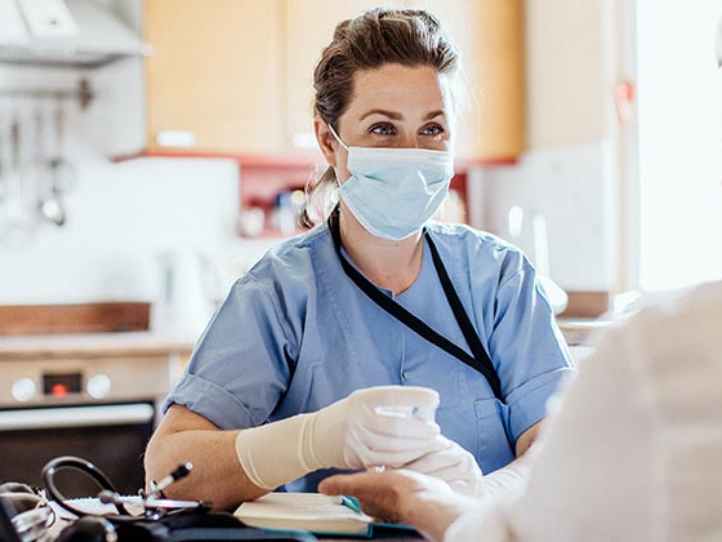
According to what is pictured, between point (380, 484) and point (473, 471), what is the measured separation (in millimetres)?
213

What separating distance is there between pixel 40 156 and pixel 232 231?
67 cm

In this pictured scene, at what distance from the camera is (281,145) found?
11.3ft

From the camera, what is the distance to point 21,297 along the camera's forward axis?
11.3 feet

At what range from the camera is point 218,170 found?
3659 millimetres

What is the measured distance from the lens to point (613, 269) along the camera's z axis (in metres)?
3.31

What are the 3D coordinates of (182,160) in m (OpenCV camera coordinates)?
(-0.60, -0.37, 3.63)

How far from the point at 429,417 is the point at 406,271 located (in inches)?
18.7

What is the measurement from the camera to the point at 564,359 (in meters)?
1.65

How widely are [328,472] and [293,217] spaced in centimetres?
216

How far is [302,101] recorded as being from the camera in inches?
135

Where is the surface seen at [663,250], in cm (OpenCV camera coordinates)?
(92, -6, 321)

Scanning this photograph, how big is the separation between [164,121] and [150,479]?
6.42 feet

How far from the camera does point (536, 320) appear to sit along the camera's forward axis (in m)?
1.66

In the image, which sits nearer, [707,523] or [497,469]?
[707,523]

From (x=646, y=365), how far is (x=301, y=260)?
98cm

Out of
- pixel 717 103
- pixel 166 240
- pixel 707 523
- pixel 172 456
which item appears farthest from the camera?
pixel 166 240

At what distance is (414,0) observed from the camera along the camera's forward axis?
11.8 feet

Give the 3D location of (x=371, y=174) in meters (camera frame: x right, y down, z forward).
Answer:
(0.02, -0.15, 1.69)

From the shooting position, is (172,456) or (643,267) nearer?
(172,456)

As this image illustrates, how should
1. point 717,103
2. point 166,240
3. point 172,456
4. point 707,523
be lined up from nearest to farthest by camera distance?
point 707,523, point 172,456, point 717,103, point 166,240

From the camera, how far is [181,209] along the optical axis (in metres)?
3.63
